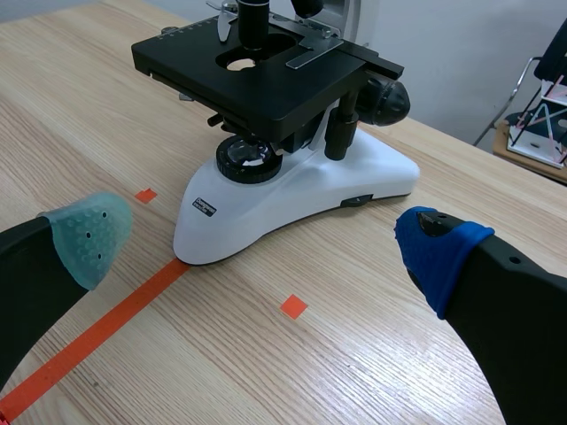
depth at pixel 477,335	8.5 cm
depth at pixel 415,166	42.3 cm
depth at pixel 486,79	124.3 cm
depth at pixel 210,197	32.9 cm
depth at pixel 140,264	34.2 cm
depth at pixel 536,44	111.1 cm
